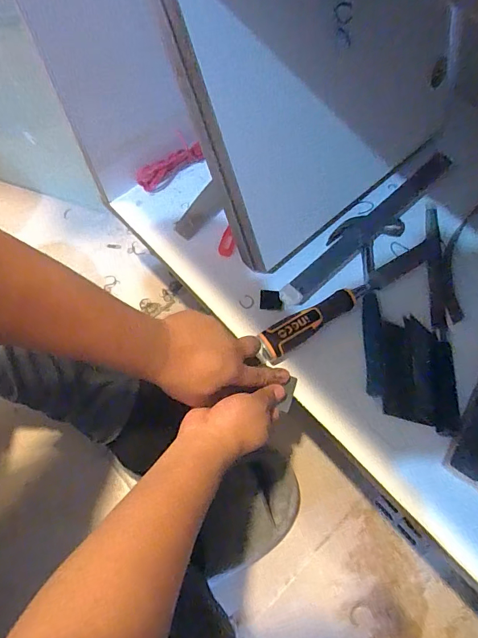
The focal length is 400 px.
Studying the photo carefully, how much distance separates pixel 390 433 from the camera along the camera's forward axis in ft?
1.525

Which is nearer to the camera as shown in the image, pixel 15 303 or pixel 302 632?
pixel 15 303

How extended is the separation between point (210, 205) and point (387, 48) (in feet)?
0.920

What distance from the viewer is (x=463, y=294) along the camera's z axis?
526 mm

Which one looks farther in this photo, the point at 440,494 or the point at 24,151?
the point at 24,151

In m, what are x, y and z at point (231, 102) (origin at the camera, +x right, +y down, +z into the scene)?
(-0.008, -0.231, 0.432)

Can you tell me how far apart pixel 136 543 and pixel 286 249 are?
0.383 m

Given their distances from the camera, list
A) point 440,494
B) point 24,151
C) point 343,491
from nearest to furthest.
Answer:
1. point 440,494
2. point 343,491
3. point 24,151

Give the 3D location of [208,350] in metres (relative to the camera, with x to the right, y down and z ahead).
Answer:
(-0.030, 0.031, 0.404)

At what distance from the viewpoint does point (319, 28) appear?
16.82 inches

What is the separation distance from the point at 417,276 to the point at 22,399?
51.1cm

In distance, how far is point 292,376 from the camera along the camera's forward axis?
0.485 m

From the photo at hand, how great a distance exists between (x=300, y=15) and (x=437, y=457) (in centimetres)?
48.9

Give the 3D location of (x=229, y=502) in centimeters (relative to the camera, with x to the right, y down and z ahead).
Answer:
(-1.3, 23.9, 52.7)

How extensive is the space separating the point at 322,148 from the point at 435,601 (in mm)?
610

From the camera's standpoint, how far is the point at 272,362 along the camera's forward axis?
0.489 meters

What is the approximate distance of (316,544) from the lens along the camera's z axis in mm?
565

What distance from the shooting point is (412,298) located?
20.05 inches

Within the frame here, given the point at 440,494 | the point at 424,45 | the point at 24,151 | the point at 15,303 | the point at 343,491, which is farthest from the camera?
the point at 24,151

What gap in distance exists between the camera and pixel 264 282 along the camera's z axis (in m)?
0.532

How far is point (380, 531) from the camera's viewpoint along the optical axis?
57.2 centimetres

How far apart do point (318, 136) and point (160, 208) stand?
0.772 feet

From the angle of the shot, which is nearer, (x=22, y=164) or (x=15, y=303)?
(x=15, y=303)
